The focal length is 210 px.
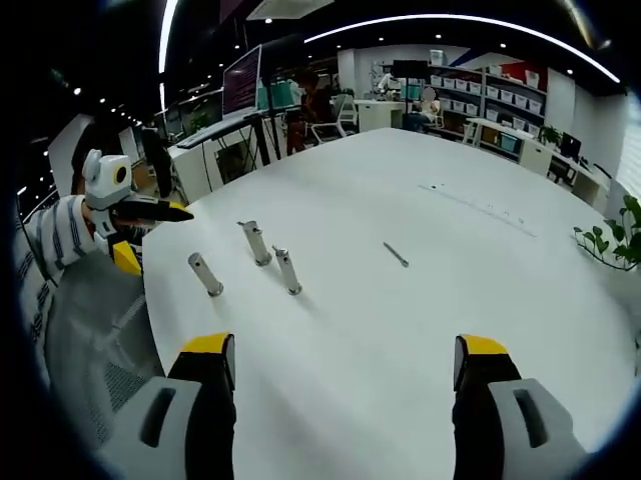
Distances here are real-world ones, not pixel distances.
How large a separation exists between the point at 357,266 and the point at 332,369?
138 mm

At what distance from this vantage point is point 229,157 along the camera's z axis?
2.141 meters

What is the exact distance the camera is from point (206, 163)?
162.3 centimetres

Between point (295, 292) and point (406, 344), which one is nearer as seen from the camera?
point (406, 344)

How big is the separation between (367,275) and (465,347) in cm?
18.6

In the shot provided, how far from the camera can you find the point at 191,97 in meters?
3.439

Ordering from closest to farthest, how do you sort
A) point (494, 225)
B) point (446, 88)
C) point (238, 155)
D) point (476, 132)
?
point (494, 225) → point (238, 155) → point (476, 132) → point (446, 88)

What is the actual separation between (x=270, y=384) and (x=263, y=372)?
1.5 cm

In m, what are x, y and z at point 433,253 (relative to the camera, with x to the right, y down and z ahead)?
(0.143, 0.013, 0.282)

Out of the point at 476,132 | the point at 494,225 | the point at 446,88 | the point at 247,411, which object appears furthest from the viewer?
the point at 446,88

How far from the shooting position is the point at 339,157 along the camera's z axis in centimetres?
61.8

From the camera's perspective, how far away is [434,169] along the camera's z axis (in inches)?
20.49

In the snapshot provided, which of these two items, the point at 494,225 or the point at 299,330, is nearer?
the point at 299,330

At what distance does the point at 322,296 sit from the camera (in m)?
0.246

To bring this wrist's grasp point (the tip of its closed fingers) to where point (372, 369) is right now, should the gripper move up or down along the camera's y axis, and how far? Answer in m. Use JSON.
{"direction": "down", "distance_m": 0.057}

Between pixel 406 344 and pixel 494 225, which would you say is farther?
pixel 494 225

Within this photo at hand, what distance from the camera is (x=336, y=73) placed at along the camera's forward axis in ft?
15.275

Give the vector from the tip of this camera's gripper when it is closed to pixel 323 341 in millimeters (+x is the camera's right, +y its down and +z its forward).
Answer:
(-15, 38, 77)

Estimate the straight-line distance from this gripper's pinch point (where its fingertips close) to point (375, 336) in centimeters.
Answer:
9.2

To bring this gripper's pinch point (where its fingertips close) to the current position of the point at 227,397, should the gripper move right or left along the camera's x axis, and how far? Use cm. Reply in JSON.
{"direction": "left", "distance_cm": 4.9}

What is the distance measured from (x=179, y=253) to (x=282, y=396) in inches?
12.90

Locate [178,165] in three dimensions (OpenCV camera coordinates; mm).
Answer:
(-1405, -719, 1446)

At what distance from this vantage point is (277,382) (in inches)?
6.67

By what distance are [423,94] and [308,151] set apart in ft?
14.048

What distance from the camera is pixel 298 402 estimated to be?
15.4 cm

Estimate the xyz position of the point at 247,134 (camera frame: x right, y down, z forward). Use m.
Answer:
(-0.825, -1.061, 1.724)

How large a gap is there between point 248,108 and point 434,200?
61.2 centimetres
